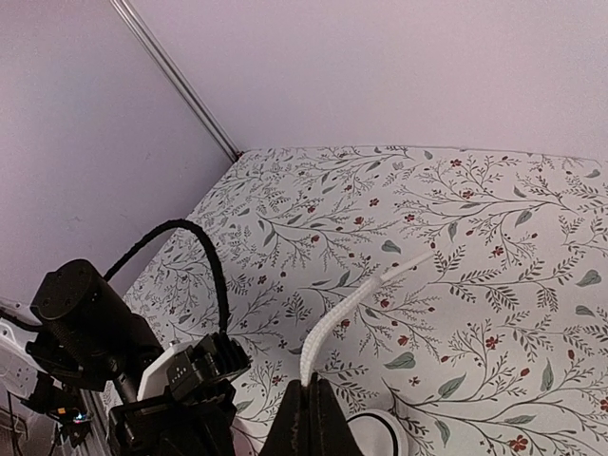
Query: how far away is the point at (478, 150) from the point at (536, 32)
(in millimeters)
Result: about 216 millimeters
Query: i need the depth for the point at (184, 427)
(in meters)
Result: about 0.174 meters
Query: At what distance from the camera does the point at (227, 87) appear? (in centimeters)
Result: about 71.8 centimeters
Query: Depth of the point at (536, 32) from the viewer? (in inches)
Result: about 10.5 inches
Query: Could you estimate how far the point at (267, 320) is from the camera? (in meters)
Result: about 0.440 meters
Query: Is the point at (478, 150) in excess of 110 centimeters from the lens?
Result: no
